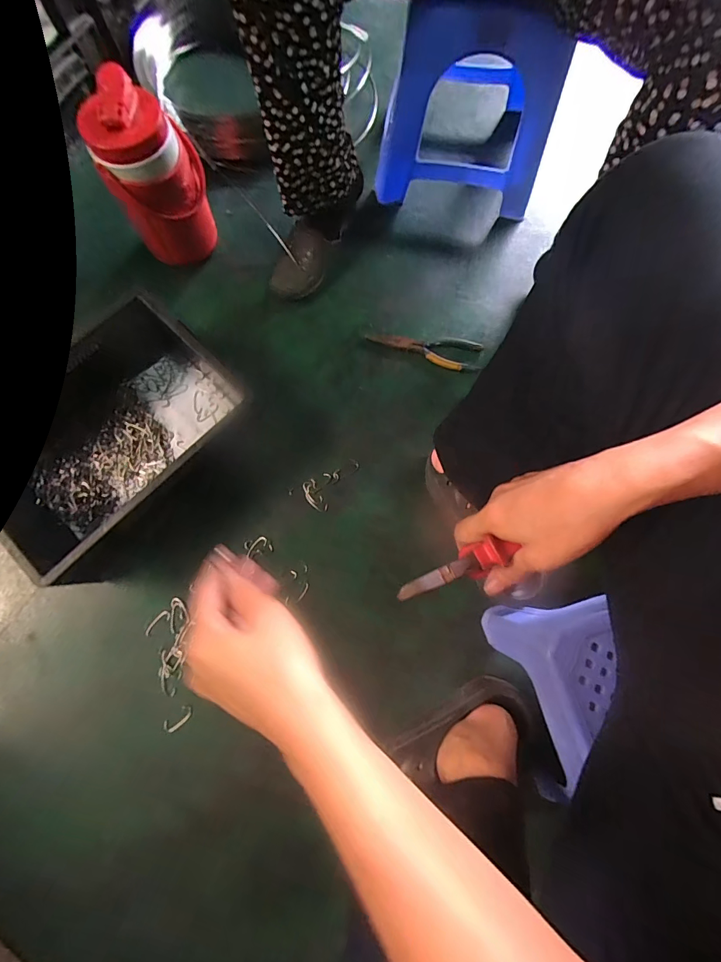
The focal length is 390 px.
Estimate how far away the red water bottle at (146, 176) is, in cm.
60.4
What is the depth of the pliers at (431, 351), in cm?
65.3
